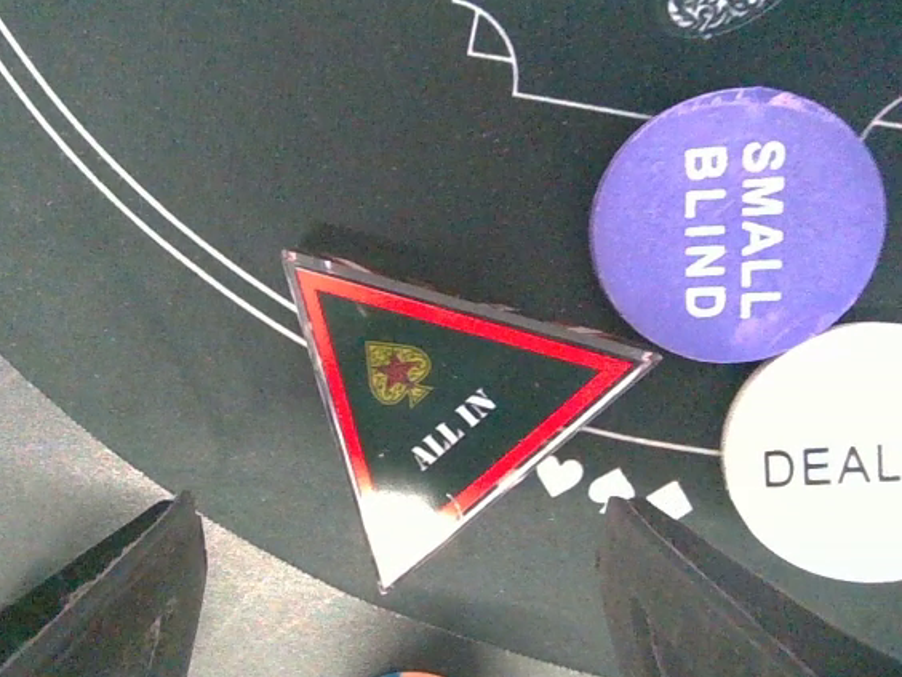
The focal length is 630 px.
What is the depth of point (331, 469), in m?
0.129
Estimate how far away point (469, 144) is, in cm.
11.4
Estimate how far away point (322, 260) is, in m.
0.116
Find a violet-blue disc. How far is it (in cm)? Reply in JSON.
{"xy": [739, 223], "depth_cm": 10.3}
